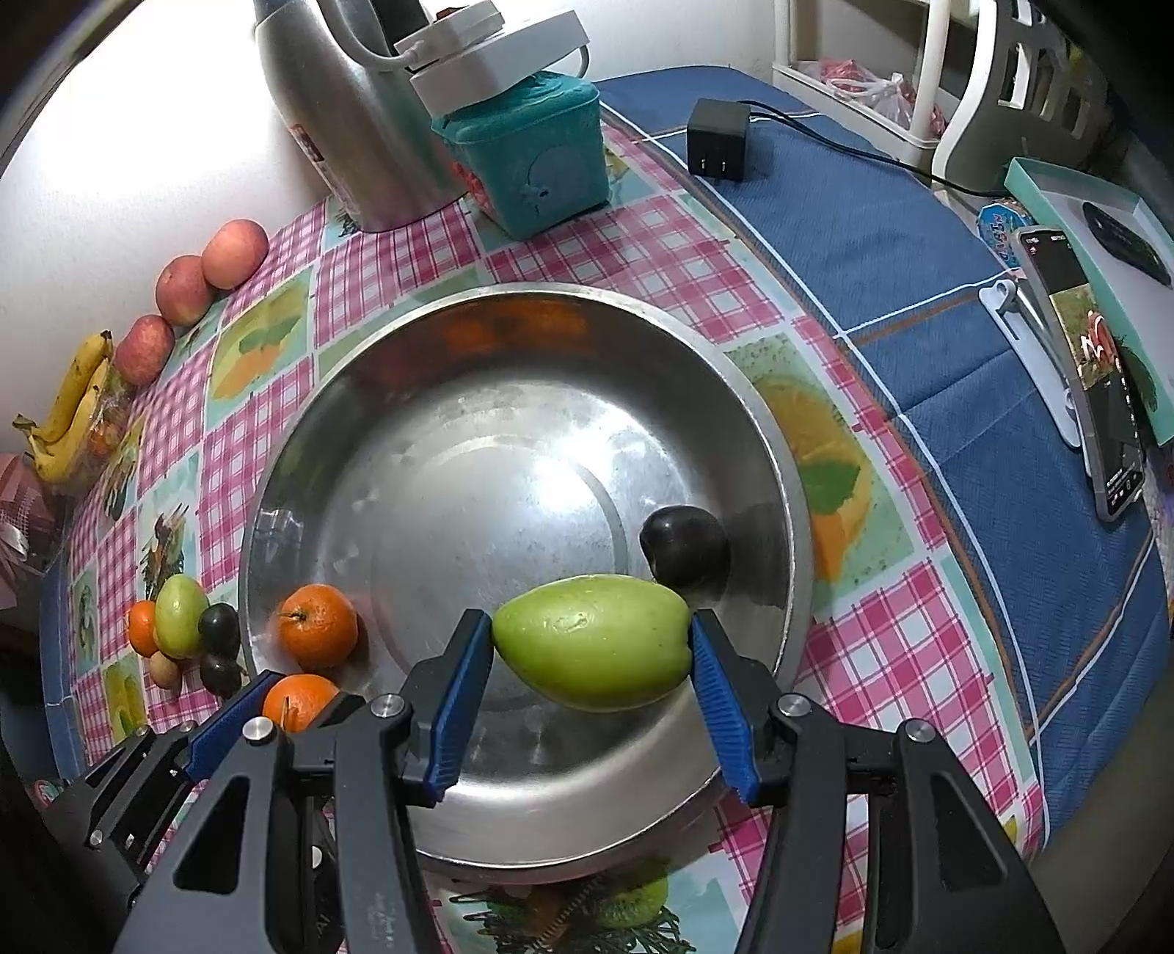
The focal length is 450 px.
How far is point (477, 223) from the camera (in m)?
0.248
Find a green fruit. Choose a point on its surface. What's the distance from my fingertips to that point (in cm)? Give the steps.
Where the fingertips would meet: pixel (589, 628), depth ≈ 12.9 cm
Green fruit: pixel (596, 643), depth ≈ 10.3 cm
Forward = object depth - fingertip depth = 10.3 - 12.9 = -2.6 cm
Right of the fingertips ≈ 0.2 cm
Down from the fingertips ≈ -0.4 cm
Total distance = √(forward² + right² + down²) = √((-2.6)² + 0.2² + (-0.4)²) = 2.6 cm
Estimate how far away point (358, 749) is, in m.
0.063
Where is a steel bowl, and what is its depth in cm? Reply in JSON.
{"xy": [495, 445], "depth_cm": 19.2}
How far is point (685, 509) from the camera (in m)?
0.150
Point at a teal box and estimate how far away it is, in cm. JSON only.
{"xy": [527, 150], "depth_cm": 17.4}
